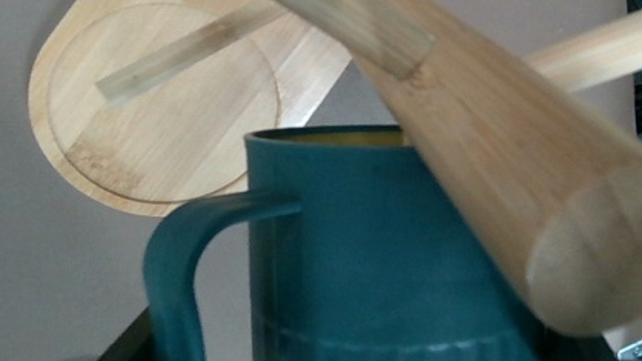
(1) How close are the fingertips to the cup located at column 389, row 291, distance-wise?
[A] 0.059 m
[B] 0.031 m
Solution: [A] 0.059 m
